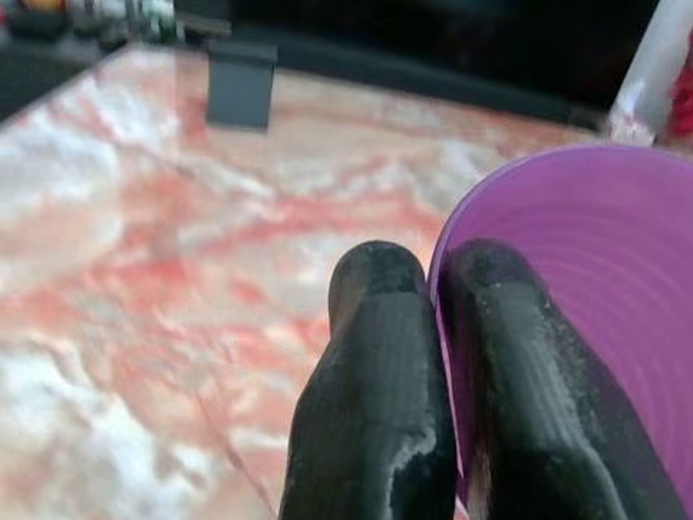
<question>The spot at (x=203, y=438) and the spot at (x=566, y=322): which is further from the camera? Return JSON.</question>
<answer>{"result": "spot at (x=203, y=438)"}</answer>
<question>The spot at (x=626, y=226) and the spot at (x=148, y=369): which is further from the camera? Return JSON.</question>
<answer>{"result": "spot at (x=148, y=369)"}</answer>
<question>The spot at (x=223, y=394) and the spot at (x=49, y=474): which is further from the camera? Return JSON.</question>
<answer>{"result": "spot at (x=223, y=394)"}</answer>
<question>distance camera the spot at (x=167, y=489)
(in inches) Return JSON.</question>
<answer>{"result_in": 9.9}</answer>
